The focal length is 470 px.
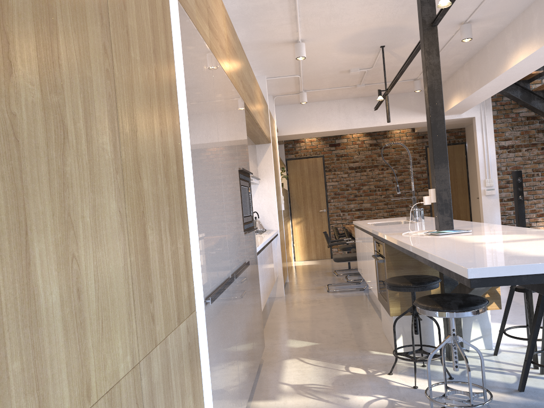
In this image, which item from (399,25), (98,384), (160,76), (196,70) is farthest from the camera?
(399,25)

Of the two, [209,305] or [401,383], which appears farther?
[401,383]

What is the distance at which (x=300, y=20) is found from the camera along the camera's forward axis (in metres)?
4.35

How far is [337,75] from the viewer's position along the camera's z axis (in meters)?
6.38

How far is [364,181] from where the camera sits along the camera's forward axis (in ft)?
31.6

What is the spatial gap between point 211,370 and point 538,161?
24.7ft

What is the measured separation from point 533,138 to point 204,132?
7.24 metres

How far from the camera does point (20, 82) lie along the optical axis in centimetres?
74

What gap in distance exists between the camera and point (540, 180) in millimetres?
7654

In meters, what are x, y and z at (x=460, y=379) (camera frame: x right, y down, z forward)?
(1.18, 1.05, 2.95)

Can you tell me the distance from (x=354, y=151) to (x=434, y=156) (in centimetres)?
645

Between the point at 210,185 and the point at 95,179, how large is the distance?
1125mm

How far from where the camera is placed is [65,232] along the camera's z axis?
83cm

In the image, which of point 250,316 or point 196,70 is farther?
point 250,316

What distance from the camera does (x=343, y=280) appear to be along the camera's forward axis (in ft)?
22.9

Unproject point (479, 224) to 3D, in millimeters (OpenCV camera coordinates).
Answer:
(1565, 100, 3554)

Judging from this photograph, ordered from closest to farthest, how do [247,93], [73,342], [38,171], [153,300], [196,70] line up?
[38,171], [73,342], [153,300], [196,70], [247,93]

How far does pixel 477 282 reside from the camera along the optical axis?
1.61 meters

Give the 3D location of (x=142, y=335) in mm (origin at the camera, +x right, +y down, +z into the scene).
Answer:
(-317, 303, 1149)

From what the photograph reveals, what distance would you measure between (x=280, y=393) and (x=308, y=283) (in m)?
3.97

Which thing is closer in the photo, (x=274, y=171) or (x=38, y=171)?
(x=38, y=171)

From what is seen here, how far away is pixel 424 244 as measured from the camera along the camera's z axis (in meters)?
2.47

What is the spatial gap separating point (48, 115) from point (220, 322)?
143 cm
